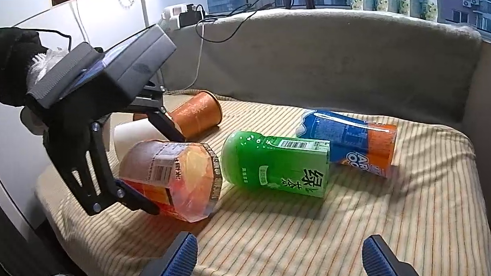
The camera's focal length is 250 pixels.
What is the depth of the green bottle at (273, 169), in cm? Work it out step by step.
Real span ≈ 5.6 cm
Endpoints: (271, 188), (277, 137)
Span in the image = √((277 − 271)² + (188 − 137)²) = 51 px
Depth = focal length × real span ÷ span in the image = 250 × 5.6 ÷ 51 = 27.5 cm
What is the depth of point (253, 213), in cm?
26.2
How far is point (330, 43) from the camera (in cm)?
43.3
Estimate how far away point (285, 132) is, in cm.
40.3
